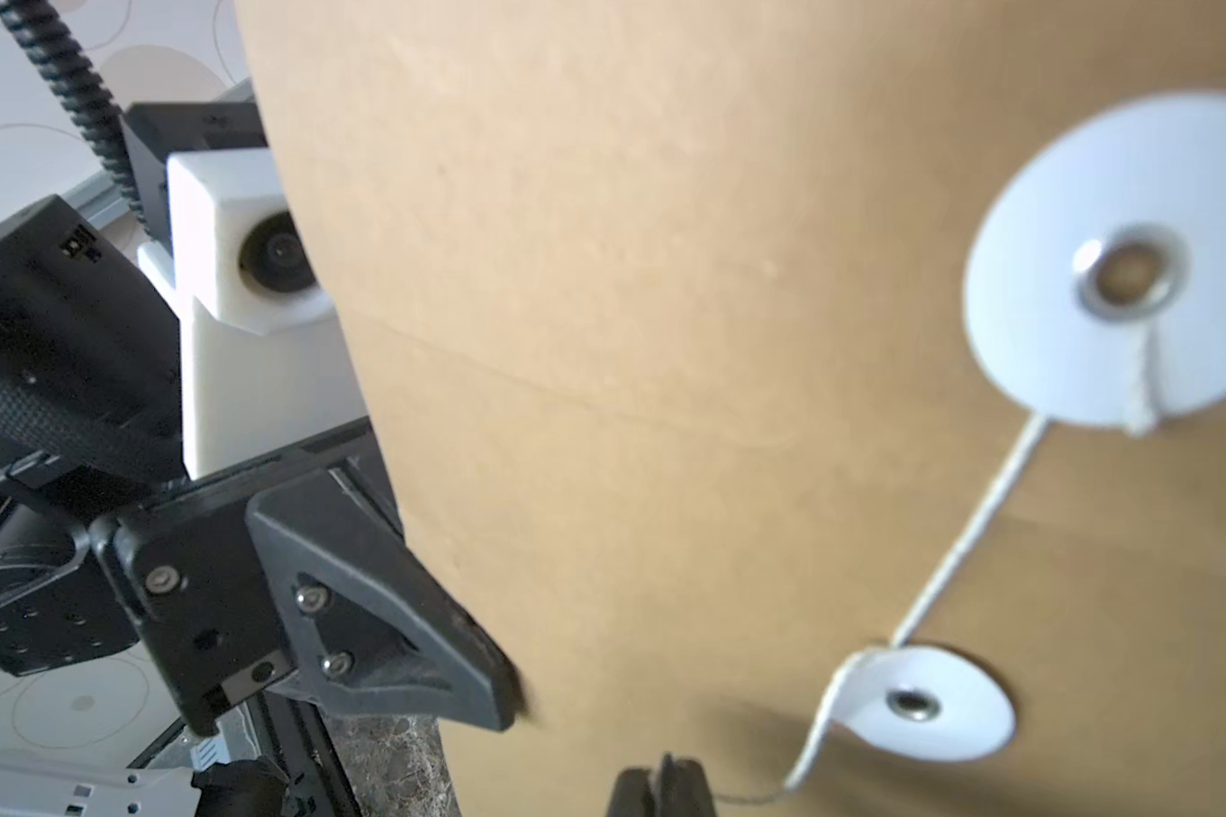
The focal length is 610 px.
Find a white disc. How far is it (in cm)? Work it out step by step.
Position in the image: (1199, 175)
Endpoints: (1115, 108), (1199, 408)
Size in the image = √((1199 - 1115)² + (408 - 108)²) = 312 px
Real size ≈ 2.3 cm
Distance = focal length · real size / size in the image = 610 · 2.3 / 312 = 4.5 cm
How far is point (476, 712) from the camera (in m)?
0.14
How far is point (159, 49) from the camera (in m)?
0.52
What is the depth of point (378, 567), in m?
0.14
